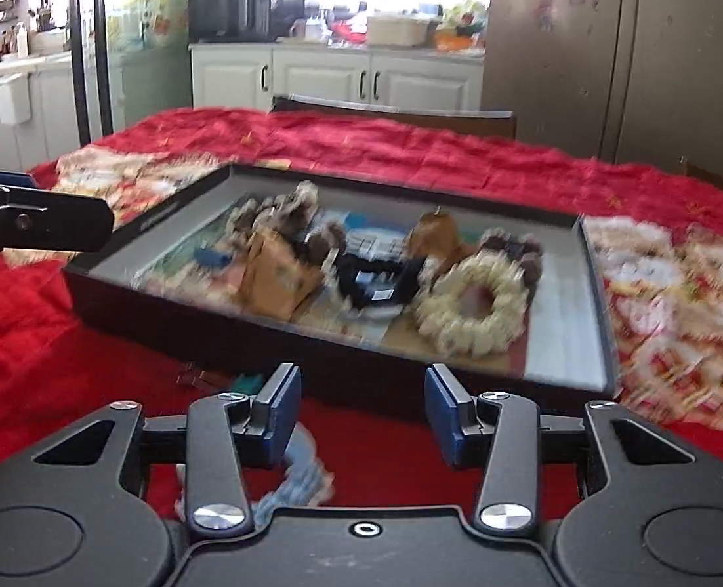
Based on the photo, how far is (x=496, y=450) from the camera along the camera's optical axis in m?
0.075

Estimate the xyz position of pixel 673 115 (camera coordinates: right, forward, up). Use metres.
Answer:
(0.946, 1.187, 0.518)

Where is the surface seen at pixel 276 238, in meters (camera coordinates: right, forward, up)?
(-0.053, 0.304, 0.034)

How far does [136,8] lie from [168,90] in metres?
0.468

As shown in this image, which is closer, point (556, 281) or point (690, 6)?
point (556, 281)

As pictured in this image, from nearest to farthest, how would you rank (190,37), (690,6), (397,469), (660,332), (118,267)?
(397,469) → (660,332) → (118,267) → (690,6) → (190,37)

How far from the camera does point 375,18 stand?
174.5 centimetres

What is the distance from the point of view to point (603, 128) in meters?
1.290

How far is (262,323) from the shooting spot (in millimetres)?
232

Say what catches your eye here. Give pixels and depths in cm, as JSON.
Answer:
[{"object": "cream scrunchie", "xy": [472, 315], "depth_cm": 29.2}, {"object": "shallow black tray", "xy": [197, 317], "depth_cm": 24.3}]

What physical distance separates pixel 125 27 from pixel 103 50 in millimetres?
251

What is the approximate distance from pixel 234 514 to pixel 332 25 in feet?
7.323

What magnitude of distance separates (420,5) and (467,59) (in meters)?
0.513

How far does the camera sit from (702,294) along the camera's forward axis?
0.338m

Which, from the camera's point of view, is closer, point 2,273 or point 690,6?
point 2,273

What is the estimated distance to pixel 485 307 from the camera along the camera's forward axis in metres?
0.292

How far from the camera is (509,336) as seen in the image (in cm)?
26.8

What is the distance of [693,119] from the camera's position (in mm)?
1166
